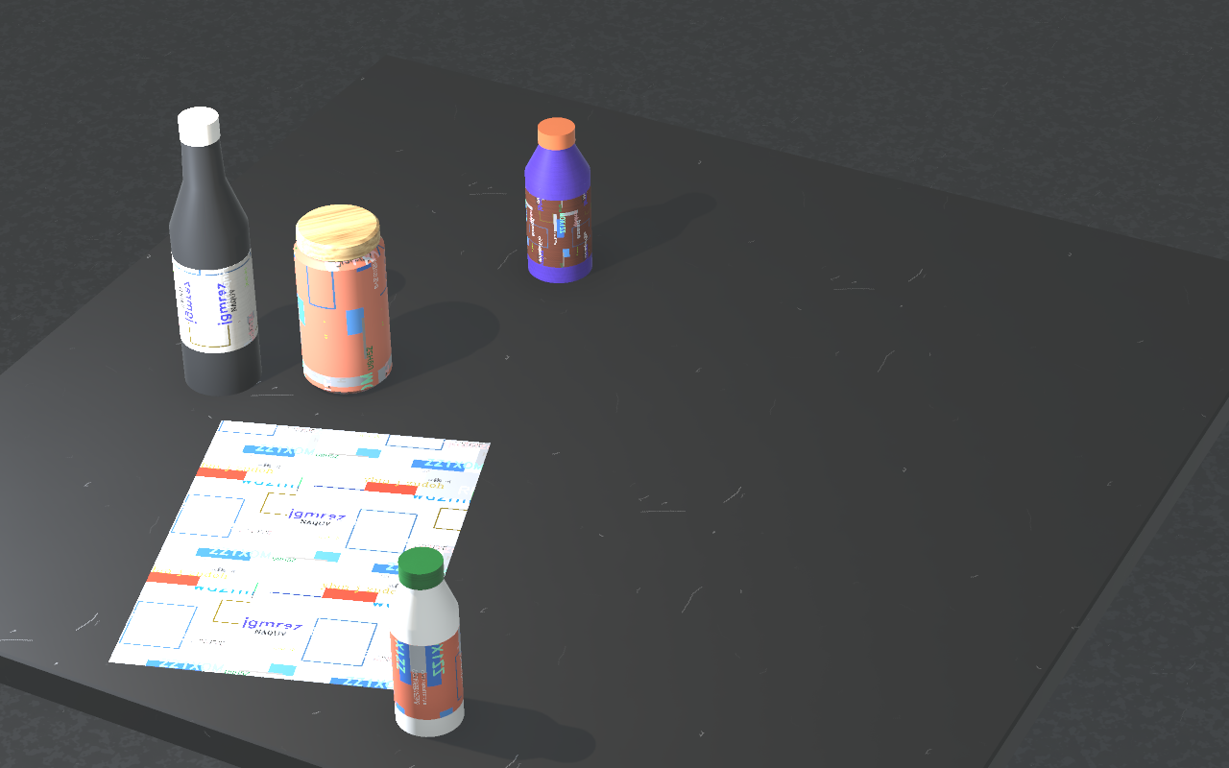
1. How far are the jar seen at (343,299) and the surface at (43,534) from each other?
[A] 1.9 feet [B] 0.9 feet
B
2. What's the as-the-crow-flies distance from the surface at (142,246) to the bottle seen at (212,267)?
[A] 11.7 feet [B] 1.3 feet [C] 2.8 feet [D] 5.7 feet
D
3. In this photo, does the jar seen at (343,299) lie less than 6 feet from the point the shot was taken from?
[A] No [B] Yes
A
4. Can you tell how far the bottle seen at (212,267) is from the camera?
[A] 8.1 feet [B] 17.4 feet
A
5. Tell me the distance from the viewpoint to the surface at (142,246).
[A] 13.7 feet [B] 8.8 feet
A
6. Estimate the camera's range to the surface at (840,351).
[A] 8.5 feet [B] 11.9 feet
A
